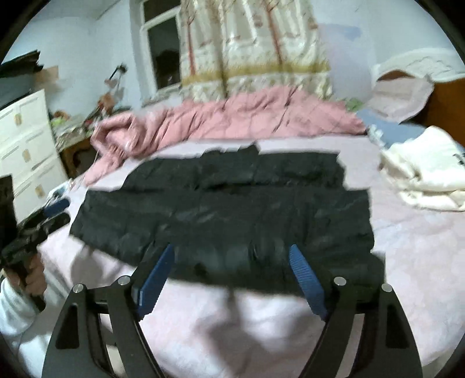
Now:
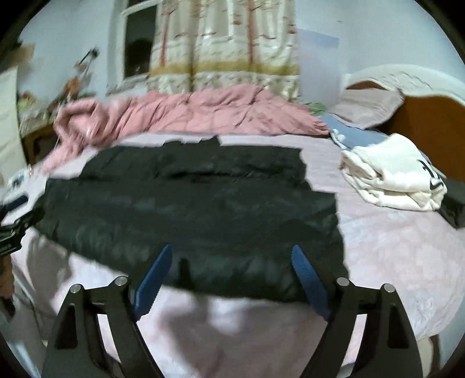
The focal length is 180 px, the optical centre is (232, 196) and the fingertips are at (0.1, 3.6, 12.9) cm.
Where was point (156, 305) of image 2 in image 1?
[194, 310]
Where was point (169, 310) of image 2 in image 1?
[207, 315]
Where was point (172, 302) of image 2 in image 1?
[209, 307]
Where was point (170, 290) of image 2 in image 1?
[209, 295]
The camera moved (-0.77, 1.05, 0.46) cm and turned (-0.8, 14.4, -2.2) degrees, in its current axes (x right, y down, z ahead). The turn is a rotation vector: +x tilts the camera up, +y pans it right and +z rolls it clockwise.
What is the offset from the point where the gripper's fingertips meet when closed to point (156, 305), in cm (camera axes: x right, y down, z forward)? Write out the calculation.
Match in image 1: (194, 310)
Lens distortion: too large to triangulate
Estimated depth ≈ 13.8 cm
Right of the camera ≈ -7.3 cm
Down from the camera ≈ 10.6 cm
Offset = (right, down, depth) - fingertips = (-7.3, 10.6, 13.8) - (0.1, 3.6, 12.9) = (-7.4, 7.0, 0.9) cm
Between the fingers? no
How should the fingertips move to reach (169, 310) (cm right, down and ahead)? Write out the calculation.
Match in image 1: (207, 315)
Lens distortion: too large to triangulate
Estimated depth ≈ 13.6 cm
Right of the camera ≈ -5.8 cm
Down from the camera ≈ 10.8 cm
Offset = (right, down, depth) - fingertips = (-5.8, 10.8, 13.6) - (0.1, 3.6, 12.9) = (-5.9, 7.2, 0.7) cm
Between the fingers? no
